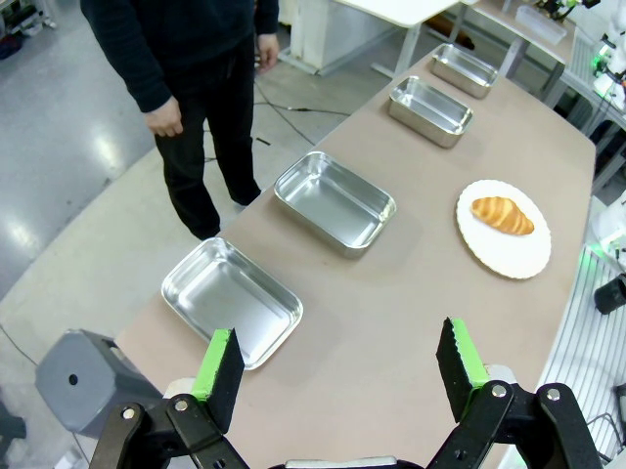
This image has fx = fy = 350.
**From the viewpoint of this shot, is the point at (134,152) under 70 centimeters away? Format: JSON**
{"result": false}

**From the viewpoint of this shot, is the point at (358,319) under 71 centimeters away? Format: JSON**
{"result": true}

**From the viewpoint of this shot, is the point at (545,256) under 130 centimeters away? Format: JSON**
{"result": true}

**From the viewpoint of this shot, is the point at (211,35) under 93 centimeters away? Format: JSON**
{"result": true}

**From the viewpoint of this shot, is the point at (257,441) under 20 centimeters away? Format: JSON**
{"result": false}

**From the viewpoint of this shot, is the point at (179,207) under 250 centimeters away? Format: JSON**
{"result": true}

